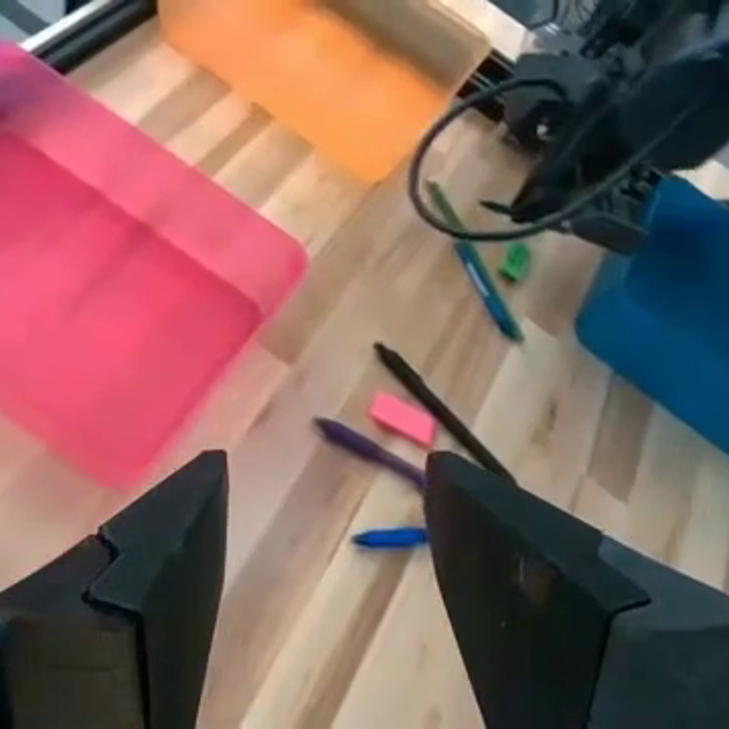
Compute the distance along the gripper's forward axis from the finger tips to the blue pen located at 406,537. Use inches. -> Looks like 10.3 in.
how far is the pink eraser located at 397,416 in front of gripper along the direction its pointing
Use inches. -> 12.8 in or so.
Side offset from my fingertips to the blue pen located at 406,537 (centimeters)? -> Probably 7.1 cm to the right.
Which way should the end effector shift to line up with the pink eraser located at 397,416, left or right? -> Looks like right.
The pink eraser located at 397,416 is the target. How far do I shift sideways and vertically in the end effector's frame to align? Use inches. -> It's 2.9 in to the right and 5.2 in down.
